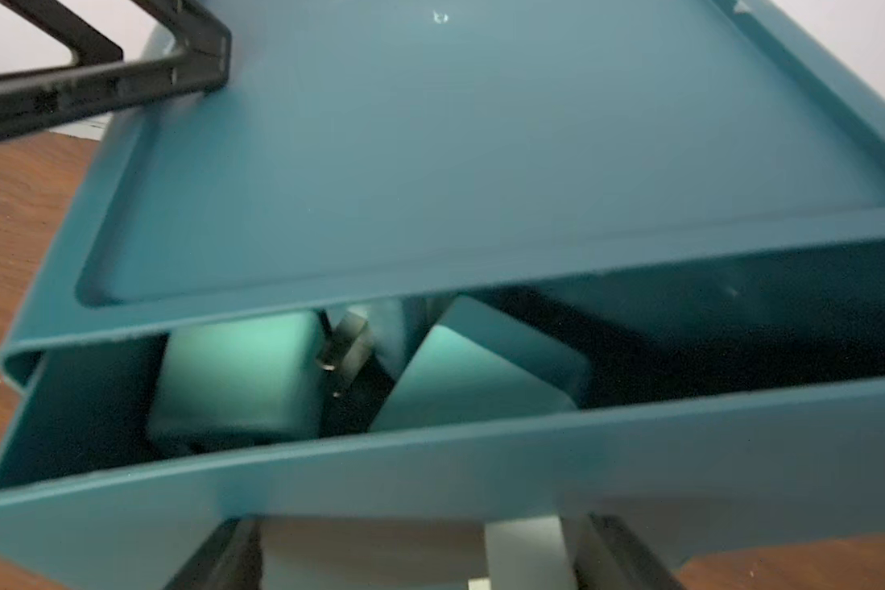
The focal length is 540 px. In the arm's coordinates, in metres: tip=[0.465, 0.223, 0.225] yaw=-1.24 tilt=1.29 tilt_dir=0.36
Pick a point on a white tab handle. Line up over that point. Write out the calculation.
White tab handle: at (527, 585)
Where the gripper would land: (393, 551)
Gap right in the image ≈ 0.023 m
Gap up in the image ≈ -0.004 m
Image right, in the arm's axes = (cos(yaw), sin(yaw)) = (cos(-1.24), sin(-1.24)) = (0.325, -0.946)
Image up, in the arm's axes = (-sin(yaw), cos(yaw)) = (0.946, 0.325)
Move = gap right × image right + gap up × image up = 0.023 × (0.325, -0.946) + (-0.004) × (0.946, 0.325) = (0.004, -0.023) m
Target = tip + move = (0.465, 0.223) + (0.004, -0.023) = (0.469, 0.200) m
Distance to move = √(0.004² + (-0.023)²) = 0.023 m
Lined up before moving (within 0.02 m)? 0.023 ≥ 0.02, so no
